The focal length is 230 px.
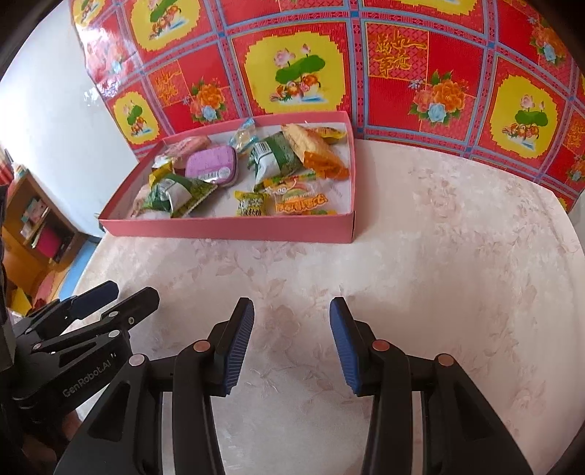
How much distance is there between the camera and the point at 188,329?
139 mm

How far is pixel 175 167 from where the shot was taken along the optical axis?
0.217 m

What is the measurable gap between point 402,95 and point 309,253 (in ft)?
0.662

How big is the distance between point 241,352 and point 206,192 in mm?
159

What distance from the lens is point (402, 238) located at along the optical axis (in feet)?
0.511

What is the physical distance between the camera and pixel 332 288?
5.63 inches

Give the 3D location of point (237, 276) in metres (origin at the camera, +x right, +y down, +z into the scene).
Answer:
(-0.040, 0.023, 0.159)

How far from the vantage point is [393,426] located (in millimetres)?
40

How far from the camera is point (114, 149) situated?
35.8 cm

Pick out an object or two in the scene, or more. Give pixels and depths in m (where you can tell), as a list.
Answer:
- wooden shelf [34,228]
- purple tin [212,166]: 0.208 m
- round table [457,256]: 0.139 m
- shallow pink box [227,228]: 0.163 m
- orange packet [314,150]: 0.170 m

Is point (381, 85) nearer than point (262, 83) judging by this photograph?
Yes

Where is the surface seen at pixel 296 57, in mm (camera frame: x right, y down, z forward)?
(3, -203, 180)

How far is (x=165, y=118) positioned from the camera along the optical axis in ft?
0.901

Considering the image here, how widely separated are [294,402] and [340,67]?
0.959 feet

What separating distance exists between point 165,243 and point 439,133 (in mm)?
325

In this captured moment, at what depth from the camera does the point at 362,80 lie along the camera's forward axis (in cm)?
18.6

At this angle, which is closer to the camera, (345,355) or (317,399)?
(345,355)

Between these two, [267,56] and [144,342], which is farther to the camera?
[267,56]
